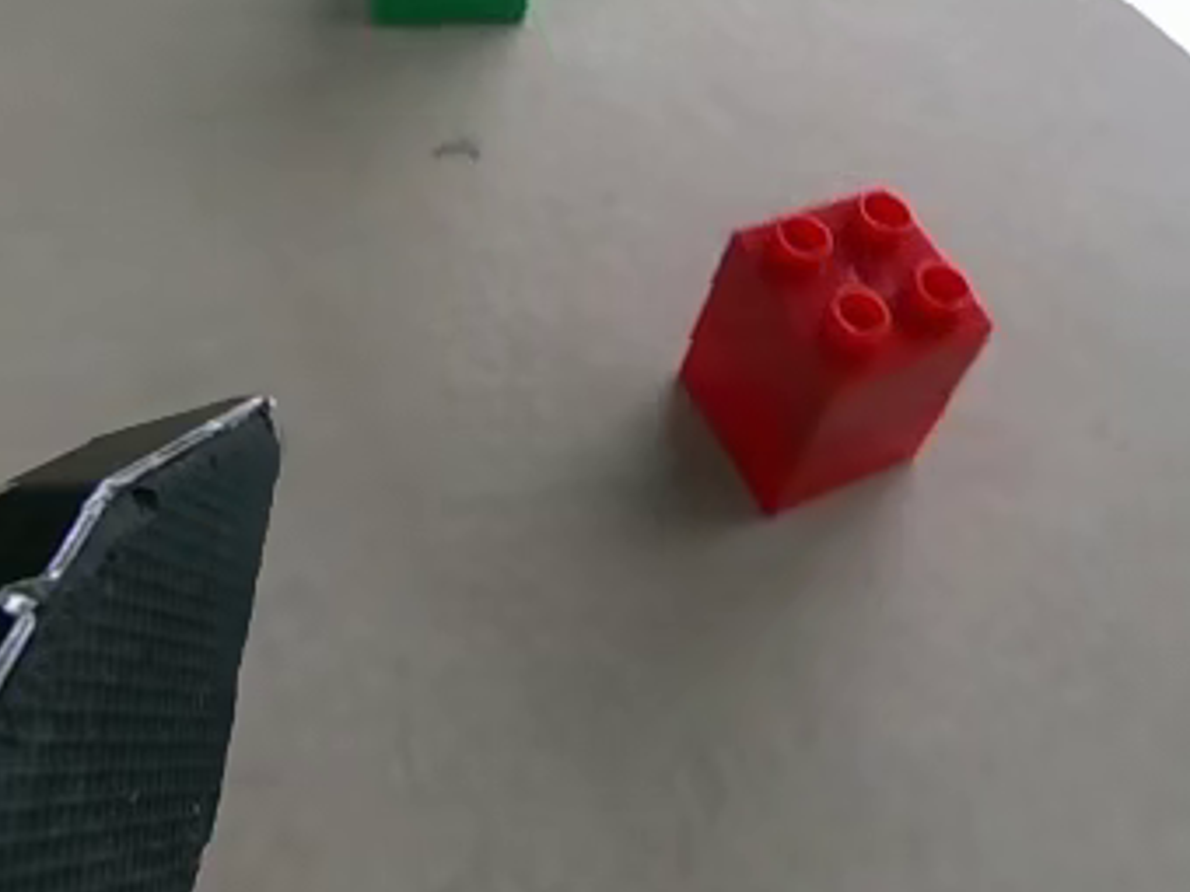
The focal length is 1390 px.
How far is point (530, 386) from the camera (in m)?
0.22
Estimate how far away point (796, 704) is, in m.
0.20
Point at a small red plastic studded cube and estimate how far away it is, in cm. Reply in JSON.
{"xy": [841, 334], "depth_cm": 19.5}
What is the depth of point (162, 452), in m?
0.09
